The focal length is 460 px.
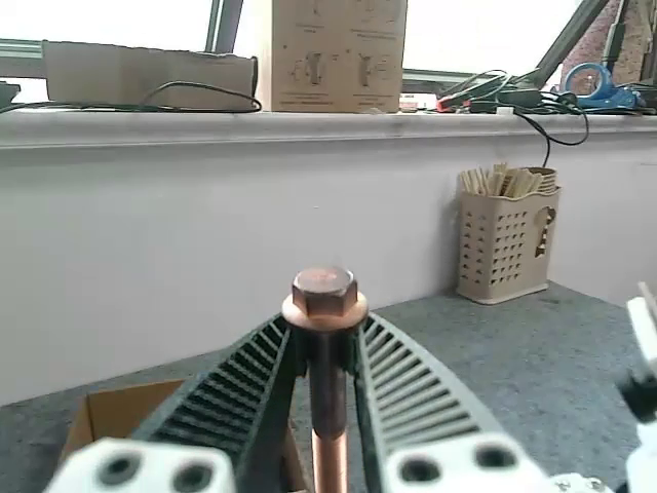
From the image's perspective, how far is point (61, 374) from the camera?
0.461 meters

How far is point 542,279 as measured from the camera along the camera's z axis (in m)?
0.715

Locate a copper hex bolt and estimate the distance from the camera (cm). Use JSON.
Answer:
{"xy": [325, 296], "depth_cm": 11.5}

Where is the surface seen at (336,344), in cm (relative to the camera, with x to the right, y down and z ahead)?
(0.2, 2.5, 11.7)

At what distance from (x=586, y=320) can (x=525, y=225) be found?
14.9 cm

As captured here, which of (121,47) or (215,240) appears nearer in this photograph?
(121,47)

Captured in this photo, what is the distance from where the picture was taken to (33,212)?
41.4cm

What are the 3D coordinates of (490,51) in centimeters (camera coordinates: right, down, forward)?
(36.2, -43.6, 104.0)

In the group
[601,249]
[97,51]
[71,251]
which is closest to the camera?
[97,51]

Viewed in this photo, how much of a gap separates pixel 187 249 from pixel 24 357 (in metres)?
0.181

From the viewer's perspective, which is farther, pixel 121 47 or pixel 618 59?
pixel 618 59

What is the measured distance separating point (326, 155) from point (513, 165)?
33.8cm

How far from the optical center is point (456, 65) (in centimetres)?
106.3

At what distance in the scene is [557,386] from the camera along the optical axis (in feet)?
1.544

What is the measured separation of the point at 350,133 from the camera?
0.542 meters

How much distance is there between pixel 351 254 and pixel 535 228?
0.278 m

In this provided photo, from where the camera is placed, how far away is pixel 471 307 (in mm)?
657

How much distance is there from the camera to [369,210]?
60.3 centimetres
